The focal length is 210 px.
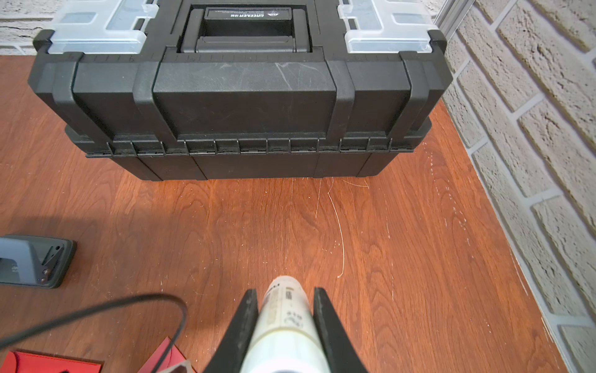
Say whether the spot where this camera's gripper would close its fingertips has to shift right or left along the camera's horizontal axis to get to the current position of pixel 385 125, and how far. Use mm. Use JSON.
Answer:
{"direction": "right", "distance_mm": 106}

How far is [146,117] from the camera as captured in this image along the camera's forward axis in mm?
200

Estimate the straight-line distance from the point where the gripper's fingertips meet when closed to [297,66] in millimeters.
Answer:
174

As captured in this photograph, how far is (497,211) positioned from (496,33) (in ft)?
0.903

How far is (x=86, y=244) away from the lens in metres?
0.290

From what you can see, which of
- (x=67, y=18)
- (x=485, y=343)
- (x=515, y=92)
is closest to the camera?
(x=67, y=18)

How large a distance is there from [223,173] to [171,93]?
141 millimetres

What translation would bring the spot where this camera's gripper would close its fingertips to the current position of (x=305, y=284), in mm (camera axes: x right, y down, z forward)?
(23, 72, 178)

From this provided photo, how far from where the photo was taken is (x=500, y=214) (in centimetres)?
35.9

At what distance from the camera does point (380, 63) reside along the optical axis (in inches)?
7.46

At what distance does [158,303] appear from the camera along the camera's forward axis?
0.260 metres

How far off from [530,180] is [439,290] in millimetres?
215

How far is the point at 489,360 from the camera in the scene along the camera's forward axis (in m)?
0.244

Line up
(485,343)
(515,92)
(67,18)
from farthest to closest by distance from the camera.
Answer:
(515,92)
(485,343)
(67,18)

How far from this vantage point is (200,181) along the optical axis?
332 mm

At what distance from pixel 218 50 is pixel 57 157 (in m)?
0.365

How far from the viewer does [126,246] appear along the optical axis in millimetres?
289

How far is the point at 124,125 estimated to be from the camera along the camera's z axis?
8.54 inches

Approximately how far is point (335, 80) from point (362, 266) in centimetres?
22.1

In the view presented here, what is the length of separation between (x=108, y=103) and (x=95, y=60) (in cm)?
3.4

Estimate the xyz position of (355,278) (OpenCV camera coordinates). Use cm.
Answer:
(9.0, 11.8, 27.6)

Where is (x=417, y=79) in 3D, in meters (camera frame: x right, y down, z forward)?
(0.118, -0.088, 0.190)

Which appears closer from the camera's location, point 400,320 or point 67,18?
point 67,18

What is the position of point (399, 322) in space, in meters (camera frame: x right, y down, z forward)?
(0.138, 0.160, 0.257)

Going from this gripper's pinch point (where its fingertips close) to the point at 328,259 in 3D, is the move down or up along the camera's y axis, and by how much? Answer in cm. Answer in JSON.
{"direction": "down", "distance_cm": 4.7}

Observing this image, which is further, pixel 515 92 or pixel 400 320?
pixel 515 92
